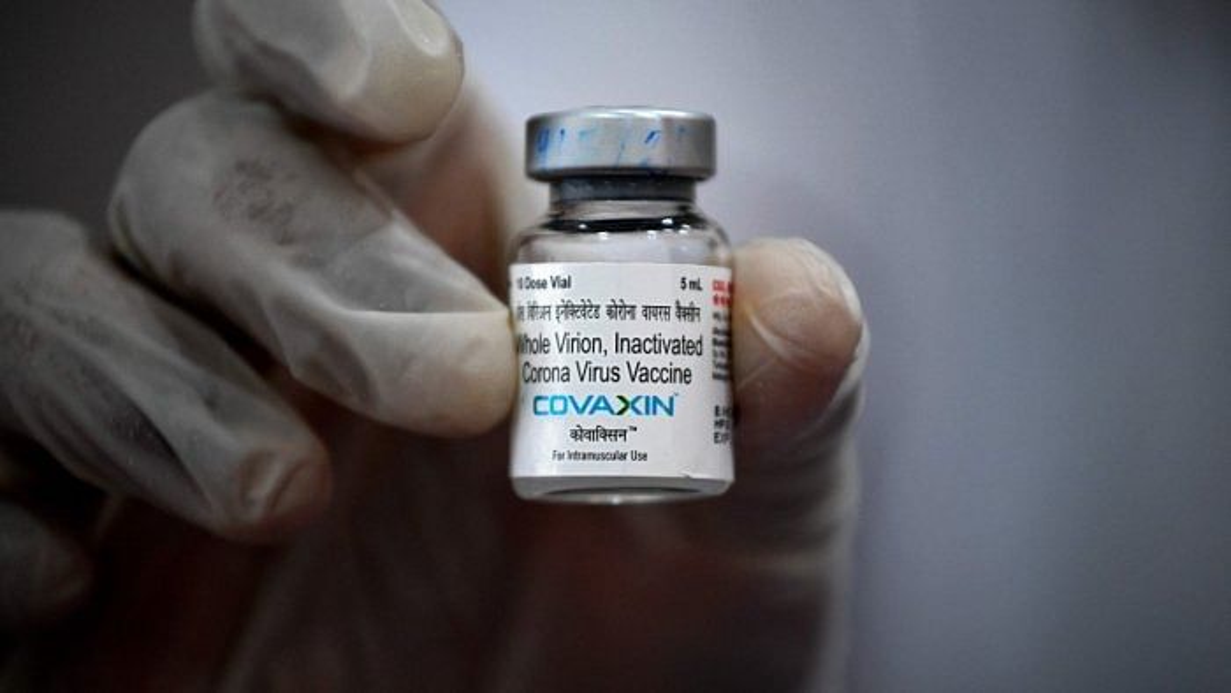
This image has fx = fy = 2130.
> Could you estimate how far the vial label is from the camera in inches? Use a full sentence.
Relative to the camera, the vial label sits at a depth of 8 inches.
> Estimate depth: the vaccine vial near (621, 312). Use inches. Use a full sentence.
From where the picture was taken, the vaccine vial near (621, 312) is about 8 inches away.
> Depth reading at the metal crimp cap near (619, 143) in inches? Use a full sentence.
The image puts the metal crimp cap near (619, 143) at a depth of 9 inches.
